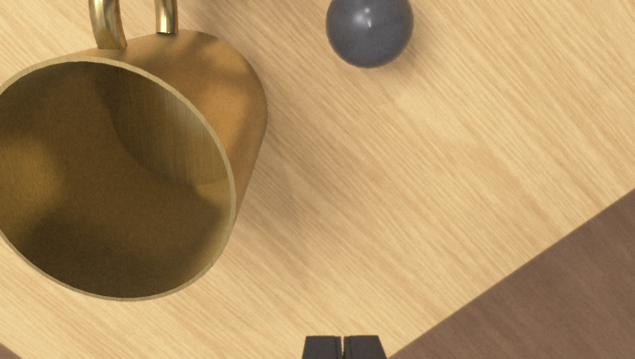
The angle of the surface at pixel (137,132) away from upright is 90 deg.
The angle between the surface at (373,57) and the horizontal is 40 deg.
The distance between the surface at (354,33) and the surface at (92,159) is 5.5 in.
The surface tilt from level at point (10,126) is 88 deg.
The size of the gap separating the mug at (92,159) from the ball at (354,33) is 1.6 in.
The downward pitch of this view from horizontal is 67 deg.
